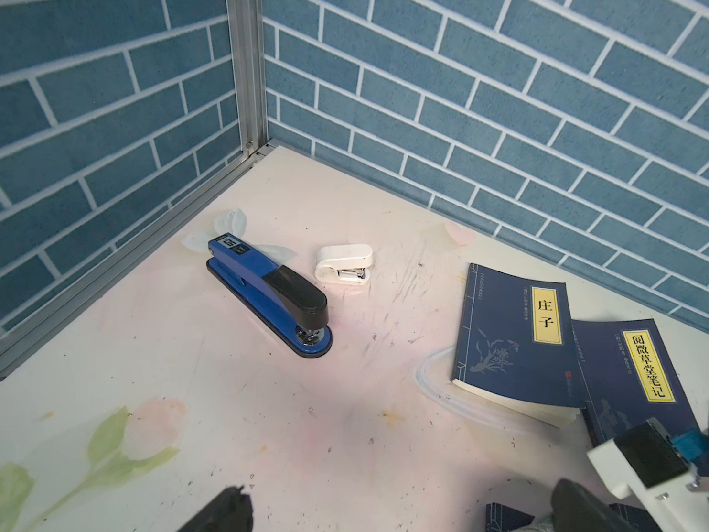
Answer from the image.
Taken left-right from the claw, the small white stapler seen at (344, 263) is located 62 millimeters to the left.
The off-center distance of the blue stapler seen at (269, 293) from the gripper centerline is 121 millimeters to the left.
Looking down the gripper's axis, the fingertips are behind the blue stapler seen at (269, 293) by 209 millimeters.
